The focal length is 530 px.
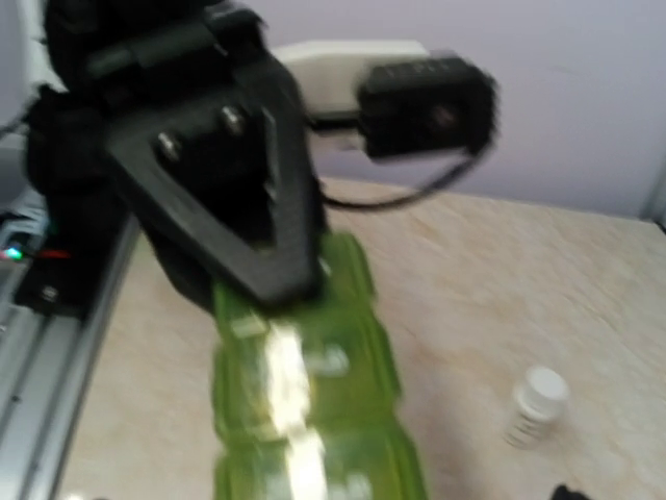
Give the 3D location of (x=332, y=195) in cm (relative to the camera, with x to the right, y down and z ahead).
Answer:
(0.5, -6.5, 62.1)

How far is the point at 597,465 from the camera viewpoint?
37.0 centimetres

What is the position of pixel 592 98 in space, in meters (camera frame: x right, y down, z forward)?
(0.358, -0.205, 0.660)

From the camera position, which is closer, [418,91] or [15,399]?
[418,91]

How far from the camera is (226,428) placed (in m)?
0.104

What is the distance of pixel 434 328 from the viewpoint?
46.7cm

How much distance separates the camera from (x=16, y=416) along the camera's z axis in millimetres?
320

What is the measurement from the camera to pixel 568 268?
584 millimetres

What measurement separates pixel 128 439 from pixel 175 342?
9.3cm

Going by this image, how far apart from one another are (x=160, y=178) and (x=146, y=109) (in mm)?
31

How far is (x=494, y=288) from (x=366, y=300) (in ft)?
1.429

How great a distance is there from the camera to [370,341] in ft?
0.383

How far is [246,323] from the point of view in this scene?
0.125 m

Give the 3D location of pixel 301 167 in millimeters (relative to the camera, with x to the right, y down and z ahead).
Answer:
(-7, -23, 147)

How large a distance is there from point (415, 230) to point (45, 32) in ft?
1.392

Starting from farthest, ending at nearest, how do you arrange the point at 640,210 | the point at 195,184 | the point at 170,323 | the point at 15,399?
the point at 640,210, the point at 170,323, the point at 15,399, the point at 195,184

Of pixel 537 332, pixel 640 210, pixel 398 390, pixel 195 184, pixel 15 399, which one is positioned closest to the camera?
pixel 398 390

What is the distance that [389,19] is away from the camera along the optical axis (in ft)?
1.926

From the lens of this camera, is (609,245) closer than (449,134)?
No

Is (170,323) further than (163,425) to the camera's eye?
Yes

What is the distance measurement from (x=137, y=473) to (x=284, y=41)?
48.5 centimetres

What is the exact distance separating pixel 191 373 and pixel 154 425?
52 millimetres

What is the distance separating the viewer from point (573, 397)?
0.424 meters
